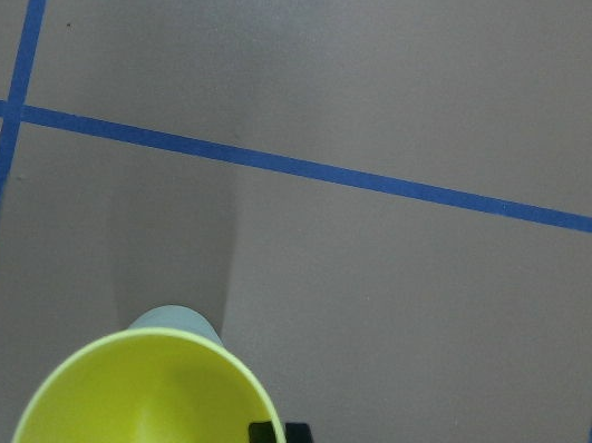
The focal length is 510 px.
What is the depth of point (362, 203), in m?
0.323
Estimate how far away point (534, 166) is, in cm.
33.2
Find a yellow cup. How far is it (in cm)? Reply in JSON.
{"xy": [149, 384], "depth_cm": 20.5}
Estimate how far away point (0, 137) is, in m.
0.305
